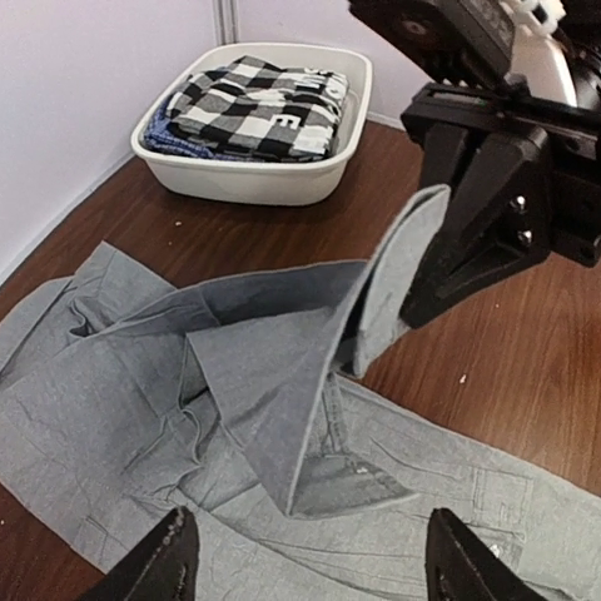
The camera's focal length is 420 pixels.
What advance is still needed to bring the fingertips level with the white bin near column 281, row 184?
Answer:
I'd say 39.5 cm.
Compute the lateral displacement of the white bin near column 281, row 184 from the center of the fingertips.
Answer:
My estimate is 3.4 cm left.
What is the vertical displacement of the white bin near column 281, row 184 from the gripper axis in the gripper's frame?
Answer:
3.1 cm up in the tool frame.
